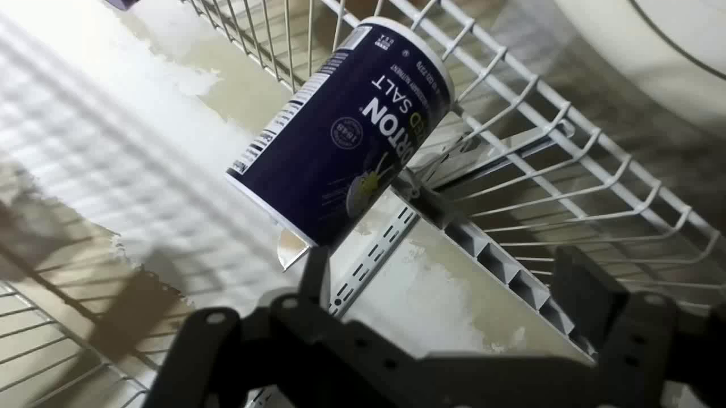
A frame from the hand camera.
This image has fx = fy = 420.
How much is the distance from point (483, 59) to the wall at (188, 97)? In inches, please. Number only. 16.5
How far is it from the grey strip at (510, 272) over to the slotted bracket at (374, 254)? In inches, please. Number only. 6.7
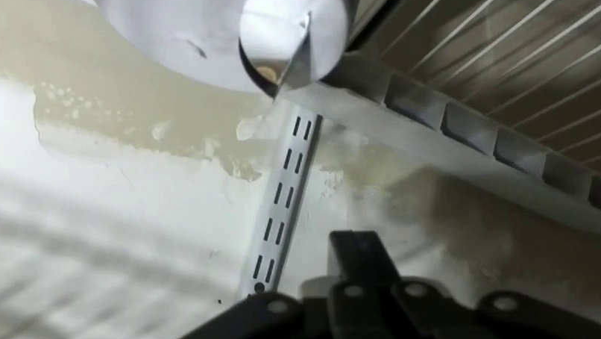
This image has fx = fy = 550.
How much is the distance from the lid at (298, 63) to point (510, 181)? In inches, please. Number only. 13.4
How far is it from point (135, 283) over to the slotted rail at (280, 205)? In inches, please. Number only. 5.2
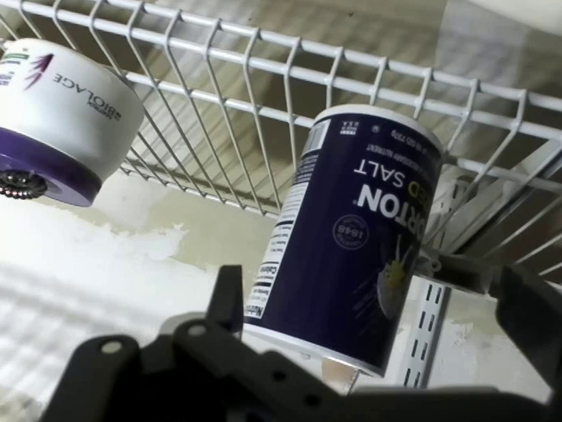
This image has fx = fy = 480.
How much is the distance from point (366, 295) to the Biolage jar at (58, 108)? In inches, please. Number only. 8.9
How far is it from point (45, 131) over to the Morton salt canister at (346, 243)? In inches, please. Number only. 8.1
